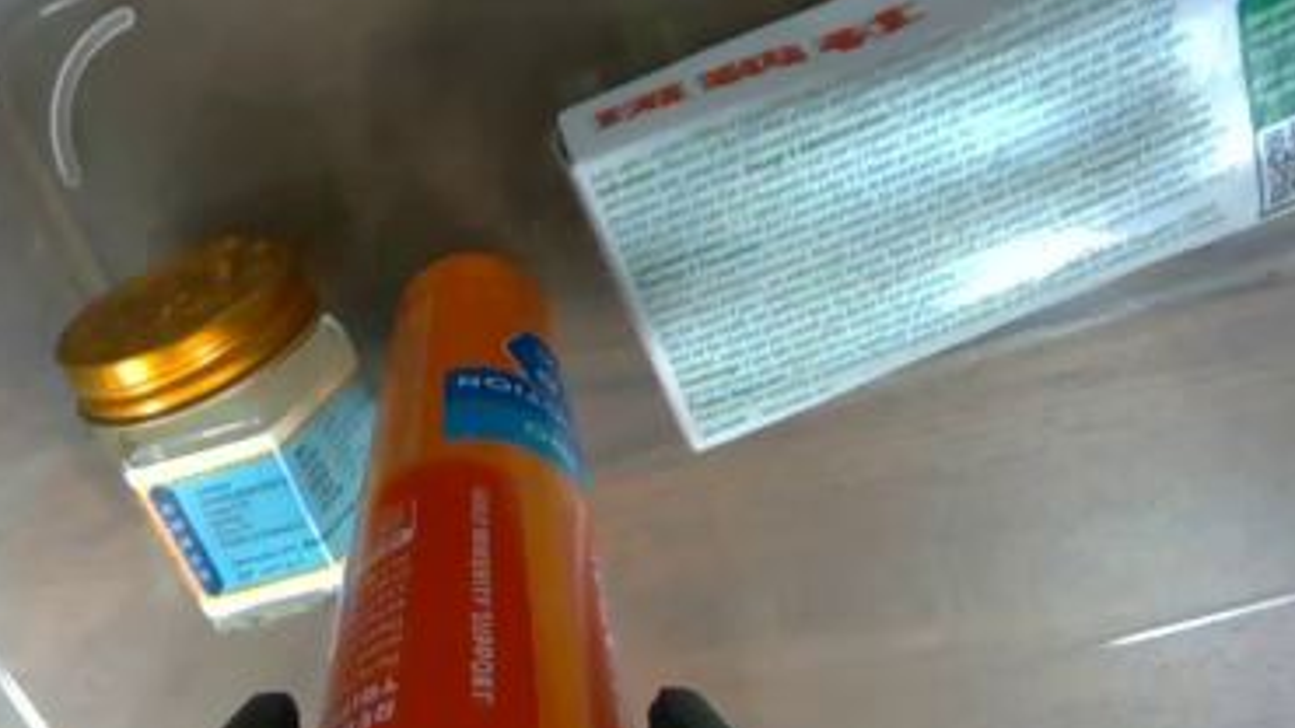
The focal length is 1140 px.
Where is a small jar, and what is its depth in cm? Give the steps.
Location: (208, 362)
Endpoints: (138, 493), (356, 358)
Apparent size = √((356 - 138)² + (493 - 358)²) = 256 px
True size ≈ 3.7 cm
Depth = focal length × true size / apparent size = 1140 × 3.7 / 256 = 16.5 cm
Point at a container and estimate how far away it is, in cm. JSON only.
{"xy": [1125, 607], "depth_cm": 22.4}
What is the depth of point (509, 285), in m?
0.17
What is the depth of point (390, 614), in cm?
9.9
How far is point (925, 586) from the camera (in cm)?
22.3
